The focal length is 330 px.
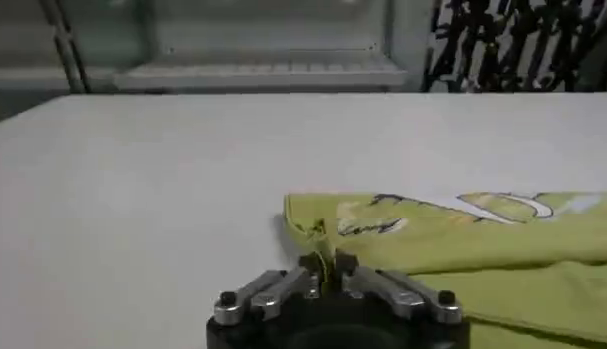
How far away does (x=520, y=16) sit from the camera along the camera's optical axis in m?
1.03

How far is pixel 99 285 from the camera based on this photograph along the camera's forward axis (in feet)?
0.68

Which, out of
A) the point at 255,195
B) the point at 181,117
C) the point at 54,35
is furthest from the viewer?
the point at 54,35

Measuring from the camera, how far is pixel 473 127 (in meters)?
0.39

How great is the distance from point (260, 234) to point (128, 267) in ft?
0.29

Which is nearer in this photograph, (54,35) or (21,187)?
(21,187)

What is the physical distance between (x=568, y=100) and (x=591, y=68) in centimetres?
98.0

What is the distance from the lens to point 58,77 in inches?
36.76

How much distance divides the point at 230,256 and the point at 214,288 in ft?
0.09

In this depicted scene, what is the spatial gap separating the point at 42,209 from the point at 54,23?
0.79 meters

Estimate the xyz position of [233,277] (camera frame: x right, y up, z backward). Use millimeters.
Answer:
(-44, -65, -207)

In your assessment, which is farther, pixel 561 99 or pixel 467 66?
pixel 467 66

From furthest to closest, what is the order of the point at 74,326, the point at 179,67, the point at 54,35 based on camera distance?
the point at 179,67 → the point at 54,35 → the point at 74,326

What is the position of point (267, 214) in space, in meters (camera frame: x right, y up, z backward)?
(-0.029, -0.032, -0.263)

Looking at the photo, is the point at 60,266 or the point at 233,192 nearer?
the point at 60,266

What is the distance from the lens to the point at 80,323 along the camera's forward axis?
18.2cm

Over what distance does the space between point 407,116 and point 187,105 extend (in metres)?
0.33

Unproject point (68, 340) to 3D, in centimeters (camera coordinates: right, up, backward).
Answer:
(-12.5, -8.8, -17.3)

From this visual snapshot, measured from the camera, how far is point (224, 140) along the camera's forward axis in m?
0.39

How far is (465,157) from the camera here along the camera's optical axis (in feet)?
1.08

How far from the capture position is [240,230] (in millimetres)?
247

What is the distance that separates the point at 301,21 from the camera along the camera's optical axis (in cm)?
126.5

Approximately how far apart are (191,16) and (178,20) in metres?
0.05
